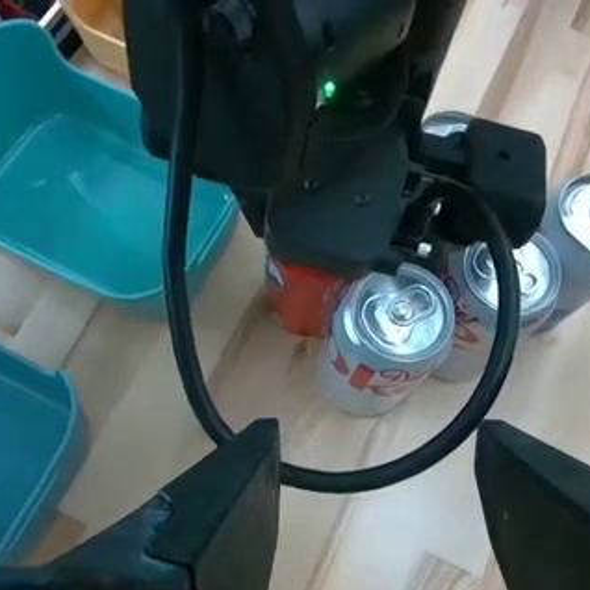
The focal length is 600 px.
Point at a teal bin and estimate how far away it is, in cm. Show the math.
Location: (13, 149)
Opposite edges: (8, 250), (110, 83)
Size in the image = sqrt((110 - 8)^2 + (250 - 83)^2) = 196 px
Real size ≈ 13.8 cm
Distance from the camera = focal length * real size / size in the image = 600 * 13.8 / 196 = 42.2 cm
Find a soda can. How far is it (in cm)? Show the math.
Location: (388, 342)
Opposite edges: (343, 298), (423, 378)
Size in the image = sqrt((423 - 343)^2 + (378 - 298)^2) = 113 px
Real size ≈ 5.9 cm
Distance from the camera = focal length * real size / size in the image = 600 * 5.9 / 113 = 31.3 cm
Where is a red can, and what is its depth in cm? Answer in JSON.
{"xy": [303, 288], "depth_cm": 34.0}
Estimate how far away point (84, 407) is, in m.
0.399
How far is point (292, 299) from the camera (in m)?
0.361
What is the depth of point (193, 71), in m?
0.158
